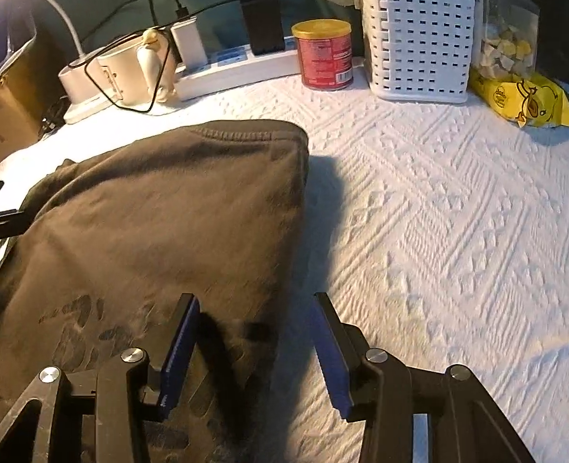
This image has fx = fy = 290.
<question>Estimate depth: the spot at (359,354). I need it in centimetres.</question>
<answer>8.2 cm.</answer>
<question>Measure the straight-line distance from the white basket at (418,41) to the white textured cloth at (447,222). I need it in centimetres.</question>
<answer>15.1 cm.</answer>
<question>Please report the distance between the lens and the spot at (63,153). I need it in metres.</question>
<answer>0.275 m.</answer>
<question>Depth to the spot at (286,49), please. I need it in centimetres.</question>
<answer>27.7 cm.</answer>
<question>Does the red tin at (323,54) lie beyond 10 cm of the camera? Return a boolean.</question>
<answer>True</answer>
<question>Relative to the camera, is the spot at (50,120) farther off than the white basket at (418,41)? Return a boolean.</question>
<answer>True</answer>
